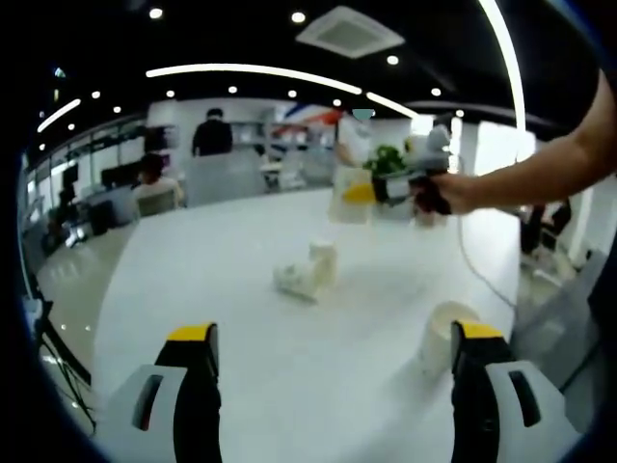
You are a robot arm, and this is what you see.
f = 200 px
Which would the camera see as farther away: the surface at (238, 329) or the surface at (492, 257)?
surface at (492, 257)
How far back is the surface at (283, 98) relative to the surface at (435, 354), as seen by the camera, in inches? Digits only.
168.4
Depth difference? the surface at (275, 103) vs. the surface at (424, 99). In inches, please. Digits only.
23.9
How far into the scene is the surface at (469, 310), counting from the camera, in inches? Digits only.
8.0
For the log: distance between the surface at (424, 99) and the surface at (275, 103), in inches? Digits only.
148.9
